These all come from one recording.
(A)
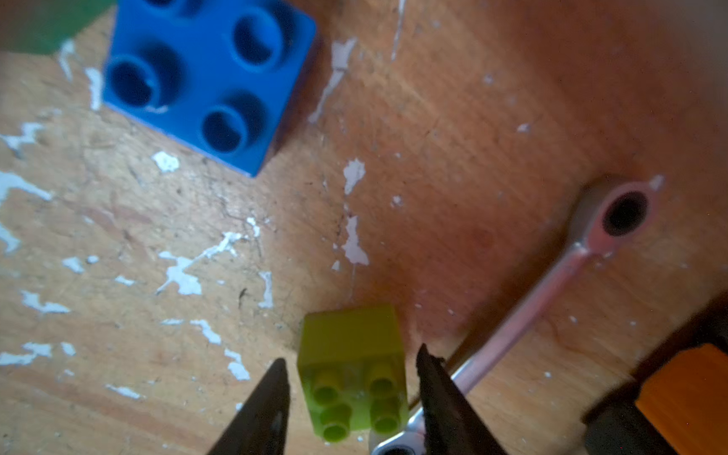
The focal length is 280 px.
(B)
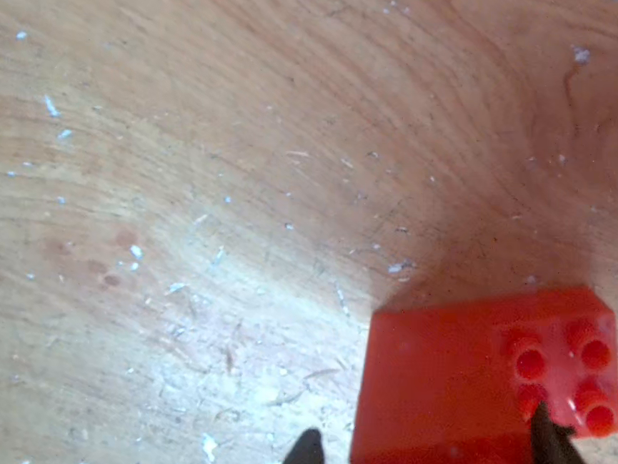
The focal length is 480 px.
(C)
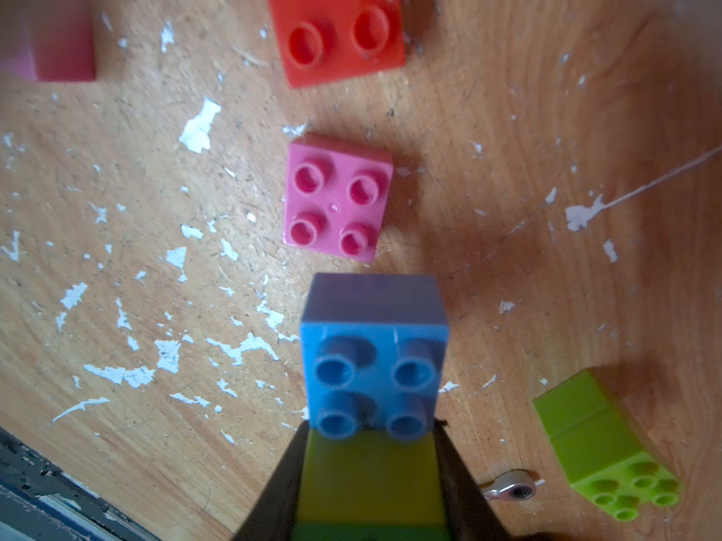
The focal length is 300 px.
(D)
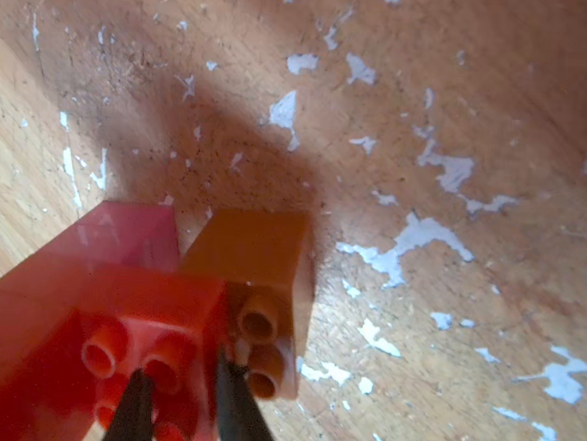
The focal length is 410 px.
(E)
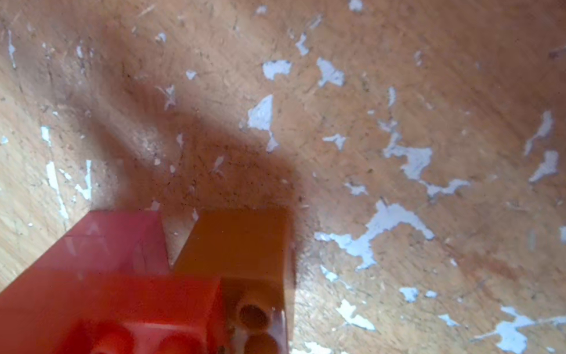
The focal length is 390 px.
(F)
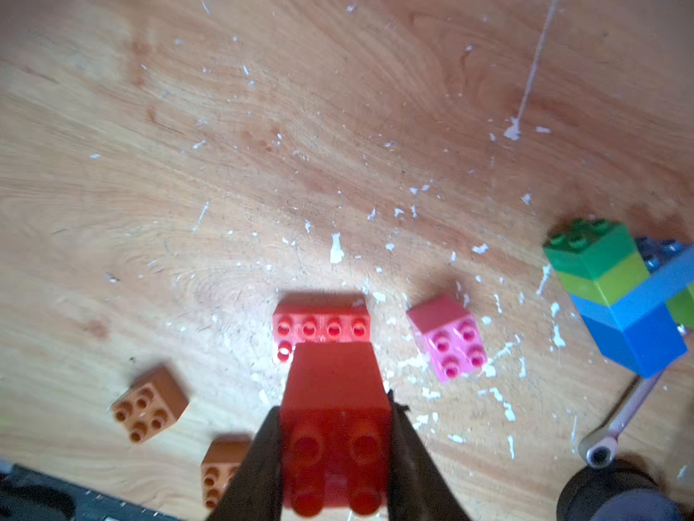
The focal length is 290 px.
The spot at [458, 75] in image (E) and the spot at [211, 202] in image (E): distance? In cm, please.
8.7 centimetres
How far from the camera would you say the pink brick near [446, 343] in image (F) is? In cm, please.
17.5 centimetres
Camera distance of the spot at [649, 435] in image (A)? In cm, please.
11.0 centimetres
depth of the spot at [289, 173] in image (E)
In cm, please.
14.2 centimetres
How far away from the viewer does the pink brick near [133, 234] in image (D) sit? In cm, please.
12.6 centimetres
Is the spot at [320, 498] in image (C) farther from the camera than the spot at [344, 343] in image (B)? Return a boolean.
false
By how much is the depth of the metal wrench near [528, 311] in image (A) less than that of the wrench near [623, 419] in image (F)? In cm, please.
13.4 centimetres
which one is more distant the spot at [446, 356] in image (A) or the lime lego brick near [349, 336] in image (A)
the spot at [446, 356] in image (A)
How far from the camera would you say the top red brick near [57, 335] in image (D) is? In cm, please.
9.0 centimetres
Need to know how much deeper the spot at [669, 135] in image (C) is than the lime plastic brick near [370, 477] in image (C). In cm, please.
2.6 centimetres
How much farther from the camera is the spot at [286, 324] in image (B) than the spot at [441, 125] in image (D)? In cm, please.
2.9 centimetres
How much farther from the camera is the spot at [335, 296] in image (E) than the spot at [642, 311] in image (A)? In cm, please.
4.3 centimetres
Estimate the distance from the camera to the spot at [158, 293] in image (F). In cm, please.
19.6 centimetres
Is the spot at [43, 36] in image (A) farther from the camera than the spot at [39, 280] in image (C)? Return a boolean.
false
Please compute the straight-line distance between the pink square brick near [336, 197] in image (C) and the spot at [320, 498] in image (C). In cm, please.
7.3 centimetres
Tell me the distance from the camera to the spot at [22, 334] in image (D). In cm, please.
8.8 centimetres
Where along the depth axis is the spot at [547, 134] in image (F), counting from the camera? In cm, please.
20.0 centimetres
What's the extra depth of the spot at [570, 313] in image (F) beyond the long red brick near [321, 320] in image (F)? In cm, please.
3.0 centimetres
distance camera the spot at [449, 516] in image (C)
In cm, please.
6.3 centimetres
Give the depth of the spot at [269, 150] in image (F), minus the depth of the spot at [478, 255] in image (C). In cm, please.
6.7 centimetres
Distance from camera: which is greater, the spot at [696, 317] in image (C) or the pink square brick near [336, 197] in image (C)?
the spot at [696, 317] in image (C)
